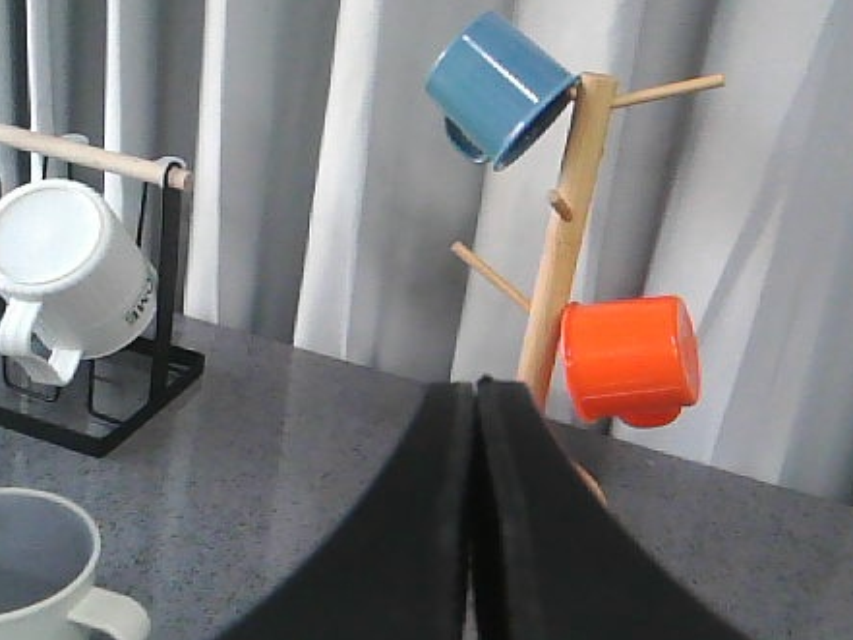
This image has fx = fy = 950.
How long is the cup @ [76, 281] physically? (in cm) 11.4
